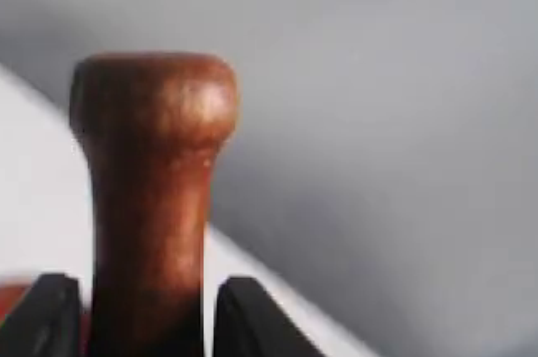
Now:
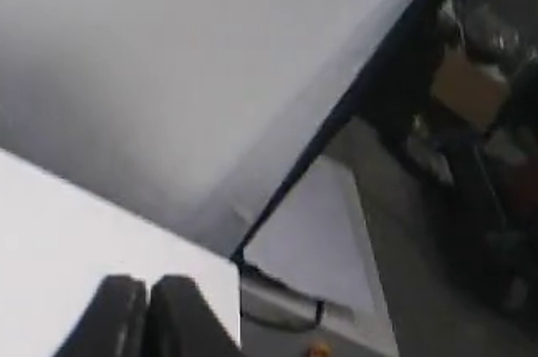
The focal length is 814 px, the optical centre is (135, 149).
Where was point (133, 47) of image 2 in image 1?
[431, 186]
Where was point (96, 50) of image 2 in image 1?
[388, 180]
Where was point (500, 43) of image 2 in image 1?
out of view
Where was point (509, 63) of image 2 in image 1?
out of view
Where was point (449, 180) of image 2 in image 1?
out of view
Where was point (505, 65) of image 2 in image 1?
out of view
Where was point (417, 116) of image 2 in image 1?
out of view
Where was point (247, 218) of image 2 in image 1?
out of view
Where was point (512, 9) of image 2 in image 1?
out of view
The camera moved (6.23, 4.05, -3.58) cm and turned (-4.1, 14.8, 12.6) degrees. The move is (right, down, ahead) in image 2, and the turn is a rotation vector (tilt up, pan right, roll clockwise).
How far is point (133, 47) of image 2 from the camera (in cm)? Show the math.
Match in image 1: (431, 186)
Lens distortion: small
With the camera's turn undone = (431, 186) rotated by (4.1, -14.8, -12.6) degrees = (205, 88)
Shift in x = 205 - 133 = 72 px
Pixels from centre = 205 - 135 = 70 px
Depth = (focal length * move right - pixels from centre * move ahead) / shift = (814 * 6.23 - 70 * (-3.58)) / 72 = (5071.22 - (-250.6)) / 72 = 5321.82 / 72 = 73.9 cm
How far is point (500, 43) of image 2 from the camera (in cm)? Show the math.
Match in image 1: out of view, so can't triangulate
Depth ~ 329.9 cm
